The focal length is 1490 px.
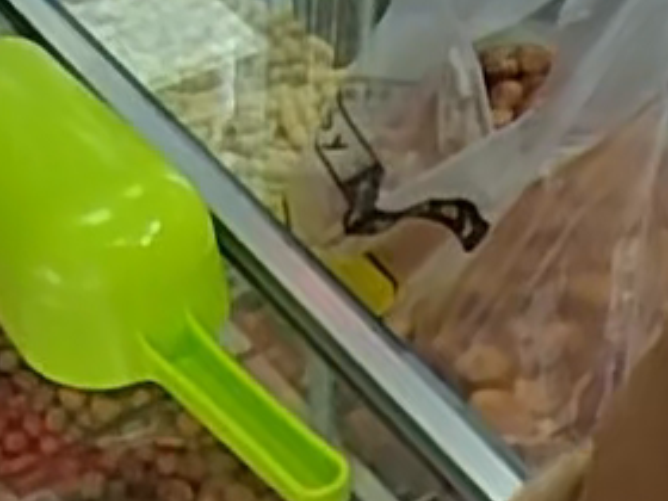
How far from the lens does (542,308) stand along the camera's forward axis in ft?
2.109

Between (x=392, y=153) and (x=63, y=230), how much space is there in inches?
5.93

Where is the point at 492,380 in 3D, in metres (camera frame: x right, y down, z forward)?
(0.067, 0.055, 0.631)

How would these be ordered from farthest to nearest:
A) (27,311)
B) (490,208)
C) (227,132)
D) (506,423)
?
(227,132)
(506,423)
(490,208)
(27,311)

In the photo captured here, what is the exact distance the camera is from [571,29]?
48.0 centimetres

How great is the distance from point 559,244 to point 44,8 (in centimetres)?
24.2

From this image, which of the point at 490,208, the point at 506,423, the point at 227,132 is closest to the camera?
the point at 490,208

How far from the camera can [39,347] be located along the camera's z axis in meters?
0.502

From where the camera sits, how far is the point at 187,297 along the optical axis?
50.3 cm

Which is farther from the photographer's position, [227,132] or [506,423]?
[227,132]

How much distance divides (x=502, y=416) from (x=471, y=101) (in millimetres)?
136

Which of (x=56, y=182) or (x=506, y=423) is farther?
(x=506, y=423)

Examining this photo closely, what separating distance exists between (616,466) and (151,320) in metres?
0.239

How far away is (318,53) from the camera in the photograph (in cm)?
107.1

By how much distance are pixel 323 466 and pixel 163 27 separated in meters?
0.705

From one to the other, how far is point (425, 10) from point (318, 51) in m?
0.501

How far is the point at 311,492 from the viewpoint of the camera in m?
0.440

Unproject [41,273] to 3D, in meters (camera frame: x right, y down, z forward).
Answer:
(-0.096, 0.007, 0.494)

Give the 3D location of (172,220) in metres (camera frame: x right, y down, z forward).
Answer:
(-0.055, -0.010, 0.515)

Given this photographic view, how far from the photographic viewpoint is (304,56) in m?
1.073

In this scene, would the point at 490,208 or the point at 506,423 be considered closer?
the point at 490,208

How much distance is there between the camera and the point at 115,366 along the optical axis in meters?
0.497

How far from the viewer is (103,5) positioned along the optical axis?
110.9 cm
